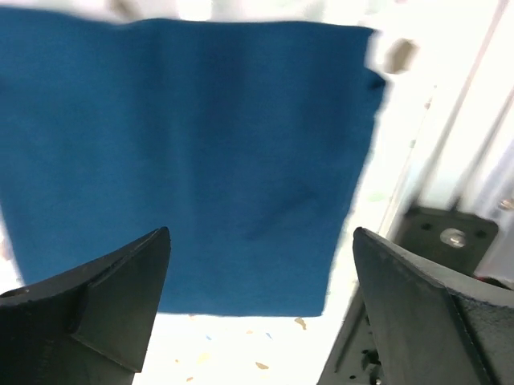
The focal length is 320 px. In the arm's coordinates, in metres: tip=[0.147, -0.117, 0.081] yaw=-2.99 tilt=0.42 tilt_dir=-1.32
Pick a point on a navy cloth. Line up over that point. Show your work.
Navy cloth: at (220, 132)
Where the gripper would land: (266, 180)
Offset right in the image ≈ -0.028 m
Offset up in the image ≈ 0.032 m
Image right, in the arm's axes = (cos(yaw), sin(yaw)) = (cos(-2.99), sin(-2.99)) = (-0.989, -0.151)
Image up, in the arm's axes = (-sin(yaw), cos(yaw)) = (0.151, -0.989)
Move = offset right * image right + offset up * image up = -0.028 * (-0.989, -0.151) + 0.032 * (0.151, -0.989) = (0.033, -0.027) m
New position = tip + move = (0.147, -0.117) + (0.033, -0.027) = (0.180, -0.144) m
Length of the move = sqrt(0.033^2 + (-0.027)^2) = 0.043 m
Lined up before the move (within 0.02 m)? 0.043 >= 0.02, so no
